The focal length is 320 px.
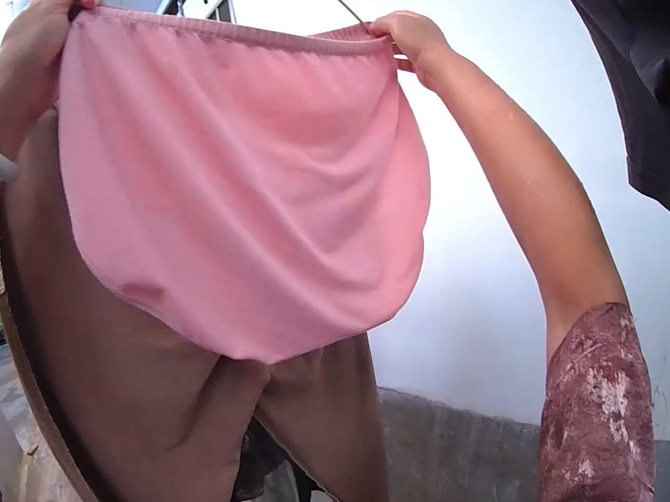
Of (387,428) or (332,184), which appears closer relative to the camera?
(332,184)

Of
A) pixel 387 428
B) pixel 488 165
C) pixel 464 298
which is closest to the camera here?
pixel 488 165

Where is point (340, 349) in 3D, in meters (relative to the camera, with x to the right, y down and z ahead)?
(0.011, 0.154, 0.480)

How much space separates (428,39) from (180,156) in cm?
25.6

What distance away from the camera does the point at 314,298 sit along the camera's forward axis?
0.247 m

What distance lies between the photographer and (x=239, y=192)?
20.2cm

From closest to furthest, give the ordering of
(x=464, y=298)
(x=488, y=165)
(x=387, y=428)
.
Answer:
1. (x=488, y=165)
2. (x=464, y=298)
3. (x=387, y=428)

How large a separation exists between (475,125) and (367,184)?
11.6 cm

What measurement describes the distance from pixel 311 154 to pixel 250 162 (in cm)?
5.7

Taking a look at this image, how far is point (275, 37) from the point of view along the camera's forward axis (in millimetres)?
194

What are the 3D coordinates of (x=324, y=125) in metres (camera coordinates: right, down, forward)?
(-0.006, -0.104, 0.248)

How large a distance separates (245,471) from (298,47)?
1111 mm

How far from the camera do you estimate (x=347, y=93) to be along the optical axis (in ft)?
0.847

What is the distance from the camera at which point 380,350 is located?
32.84 inches

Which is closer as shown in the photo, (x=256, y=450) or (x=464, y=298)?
(x=464, y=298)

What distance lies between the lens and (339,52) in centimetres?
24.4

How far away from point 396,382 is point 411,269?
2.004ft

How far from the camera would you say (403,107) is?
0.331 metres

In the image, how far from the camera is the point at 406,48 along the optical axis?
27.0 cm

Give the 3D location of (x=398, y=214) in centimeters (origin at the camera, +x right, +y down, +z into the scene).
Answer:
(6.5, -3.8, 31.7)

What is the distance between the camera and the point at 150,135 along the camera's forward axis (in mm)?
155

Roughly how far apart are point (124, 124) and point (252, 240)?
11.4cm

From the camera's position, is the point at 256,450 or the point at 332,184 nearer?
the point at 332,184
